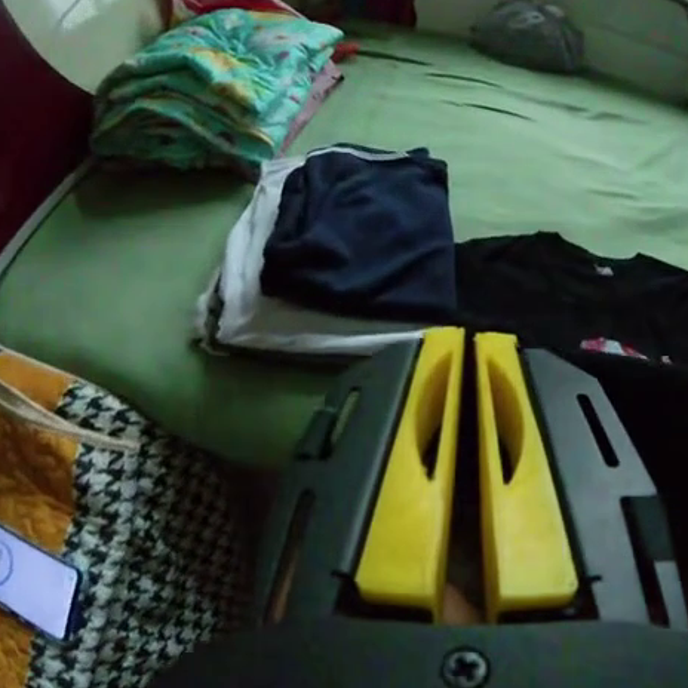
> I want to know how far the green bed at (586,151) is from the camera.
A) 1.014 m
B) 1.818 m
A
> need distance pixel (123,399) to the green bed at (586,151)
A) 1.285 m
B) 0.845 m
A
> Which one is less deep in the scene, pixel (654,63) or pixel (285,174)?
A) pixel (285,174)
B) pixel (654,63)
A
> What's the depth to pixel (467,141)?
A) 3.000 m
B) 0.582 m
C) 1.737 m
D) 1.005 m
D
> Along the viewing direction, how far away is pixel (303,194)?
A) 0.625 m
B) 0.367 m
A
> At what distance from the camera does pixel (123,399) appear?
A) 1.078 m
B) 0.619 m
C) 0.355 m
B
